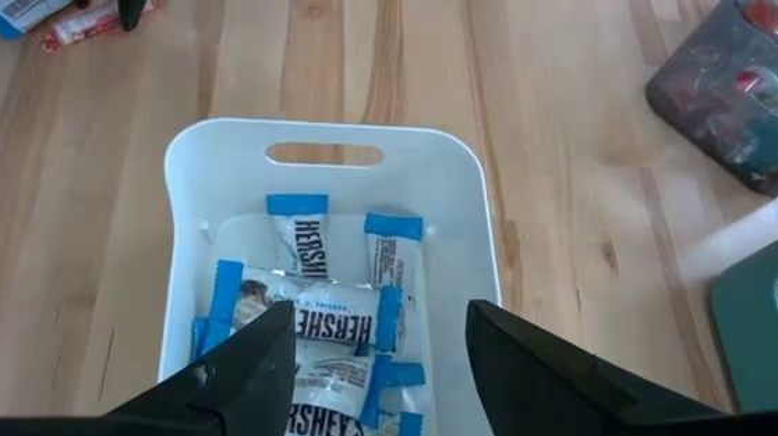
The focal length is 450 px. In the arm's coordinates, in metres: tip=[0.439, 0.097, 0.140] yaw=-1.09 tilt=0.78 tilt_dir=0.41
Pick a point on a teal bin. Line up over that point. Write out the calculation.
Teal bin: at (757, 321)
Spot straight below the gripper: (356, 381)
Gap right in the image ≈ 0.218 m
Gap up in the image ≈ 0.034 m
Image right, in the arm's axes = (cos(yaw), sin(yaw)) = (cos(-1.09), sin(-1.09)) = (0.462, -0.887)
Image up, in the arm's axes = (-sin(yaw), cos(yaw)) = (0.887, 0.462)
Move = gap right × image right + gap up × image up = 0.218 × (0.462, -0.887) + 0.034 × (0.887, 0.462) = (0.131, -0.178) m
Goal = tip + move = (0.439, 0.097) + (0.131, -0.178) = (0.570, -0.081) m
Distance to move = √(0.131² + (-0.178)²) = 0.221 m
Lined up to begin with (within 0.02 m)? 0.221 ≥ 0.02, so no
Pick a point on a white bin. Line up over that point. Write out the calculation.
White bin: at (425, 181)
Spot straight below the gripper: (356, 381)
Gap right in the image ≈ 0.033 m
Gap up in the image ≈ 0.096 m
Image right, in the arm's axes = (cos(yaw), sin(yaw)) = (cos(-1.09), sin(-1.09)) = (0.462, -0.887)
Image up, in the arm's axes = (-sin(yaw), cos(yaw)) = (0.887, 0.462)
Move = gap right × image right + gap up × image up = 0.033 × (0.462, -0.887) + 0.096 × (0.887, 0.462) = (0.100, 0.015) m
Goal = tip + move = (0.439, 0.097) + (0.100, 0.015) = (0.539, 0.112) m
Distance to move = √(0.100² + 0.015²) = 0.101 m
Lined up to begin with (within 0.02 m)? 0.101 ≥ 0.02, so no
